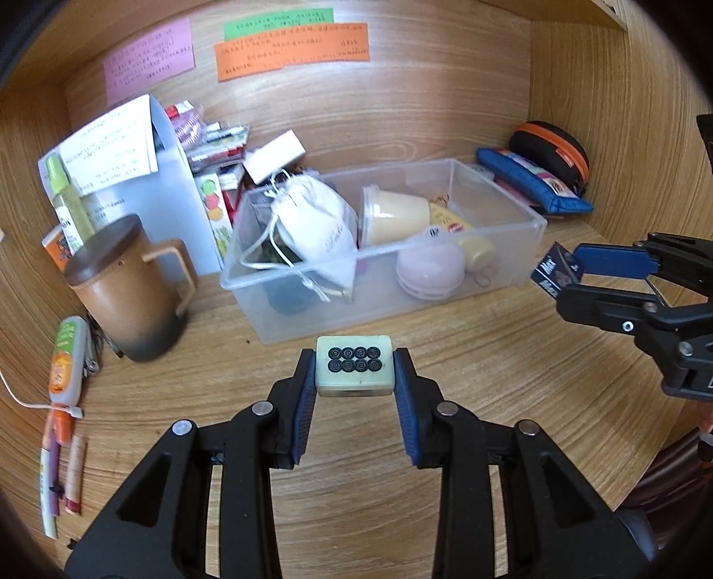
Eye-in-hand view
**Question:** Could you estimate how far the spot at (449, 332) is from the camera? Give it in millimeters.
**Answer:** 211

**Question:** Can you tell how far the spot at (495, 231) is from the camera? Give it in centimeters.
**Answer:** 18.0

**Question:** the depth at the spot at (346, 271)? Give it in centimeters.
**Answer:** 17.5

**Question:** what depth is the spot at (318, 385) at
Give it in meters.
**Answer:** 0.108

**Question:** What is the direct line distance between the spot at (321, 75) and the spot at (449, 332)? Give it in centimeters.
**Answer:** 35.4

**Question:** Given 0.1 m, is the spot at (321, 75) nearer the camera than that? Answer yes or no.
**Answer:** No

